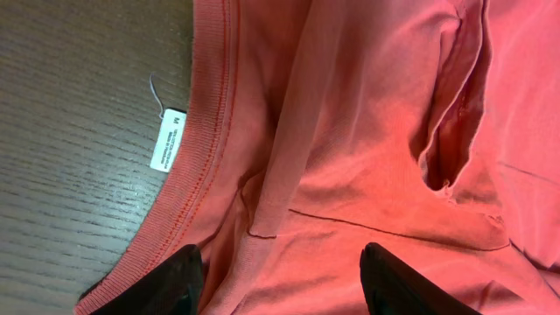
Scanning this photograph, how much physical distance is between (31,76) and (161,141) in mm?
61

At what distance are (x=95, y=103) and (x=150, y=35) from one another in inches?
1.64

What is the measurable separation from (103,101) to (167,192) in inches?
2.13

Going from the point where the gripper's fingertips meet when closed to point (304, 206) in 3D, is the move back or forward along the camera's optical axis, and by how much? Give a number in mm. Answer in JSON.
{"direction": "forward", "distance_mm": 73}

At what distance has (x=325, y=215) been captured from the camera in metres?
0.173

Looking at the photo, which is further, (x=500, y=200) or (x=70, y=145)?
(x=500, y=200)

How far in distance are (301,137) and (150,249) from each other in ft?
0.343

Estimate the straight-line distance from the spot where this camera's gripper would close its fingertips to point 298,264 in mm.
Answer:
90

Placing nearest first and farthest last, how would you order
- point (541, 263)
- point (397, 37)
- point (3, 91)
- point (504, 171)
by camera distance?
point (3, 91), point (397, 37), point (504, 171), point (541, 263)

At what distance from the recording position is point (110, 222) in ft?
0.491

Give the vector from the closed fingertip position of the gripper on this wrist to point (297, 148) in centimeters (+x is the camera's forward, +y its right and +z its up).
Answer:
(5.6, 0.9, 3.9)

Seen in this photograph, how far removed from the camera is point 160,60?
13.7 cm

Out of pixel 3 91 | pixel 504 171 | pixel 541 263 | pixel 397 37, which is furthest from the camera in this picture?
pixel 541 263

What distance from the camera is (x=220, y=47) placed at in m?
0.141

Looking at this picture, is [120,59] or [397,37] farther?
[397,37]

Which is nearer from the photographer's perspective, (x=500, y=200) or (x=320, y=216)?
(x=320, y=216)

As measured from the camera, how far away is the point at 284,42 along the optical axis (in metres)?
0.147

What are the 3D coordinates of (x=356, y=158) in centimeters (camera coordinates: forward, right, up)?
(16.7, 4.3, 0.0)

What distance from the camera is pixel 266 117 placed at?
153 millimetres

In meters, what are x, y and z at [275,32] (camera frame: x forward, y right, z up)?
(0.145, -0.004, 0.064)

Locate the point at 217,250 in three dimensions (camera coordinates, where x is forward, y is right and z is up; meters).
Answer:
(0.163, -0.037, -0.053)

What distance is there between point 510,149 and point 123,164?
24.7 cm

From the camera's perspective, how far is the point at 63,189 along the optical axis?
140 millimetres

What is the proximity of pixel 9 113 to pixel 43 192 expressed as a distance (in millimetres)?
40

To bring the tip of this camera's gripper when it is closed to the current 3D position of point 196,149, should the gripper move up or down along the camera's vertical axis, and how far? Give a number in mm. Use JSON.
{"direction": "up", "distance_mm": 38}

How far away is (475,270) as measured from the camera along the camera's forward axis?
0.721 feet

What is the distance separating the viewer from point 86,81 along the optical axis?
0.132 metres
